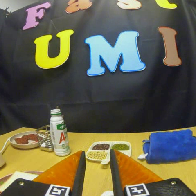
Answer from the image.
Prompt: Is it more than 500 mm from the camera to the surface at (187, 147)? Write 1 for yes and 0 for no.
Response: 0

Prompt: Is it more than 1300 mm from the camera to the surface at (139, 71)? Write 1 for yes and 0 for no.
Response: 0

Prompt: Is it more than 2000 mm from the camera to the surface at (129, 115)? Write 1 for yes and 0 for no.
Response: 0

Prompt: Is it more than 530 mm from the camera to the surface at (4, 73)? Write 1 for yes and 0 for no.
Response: 1

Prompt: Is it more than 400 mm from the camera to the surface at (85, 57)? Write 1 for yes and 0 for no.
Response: 1

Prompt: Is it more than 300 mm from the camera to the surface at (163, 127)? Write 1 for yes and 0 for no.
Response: 1

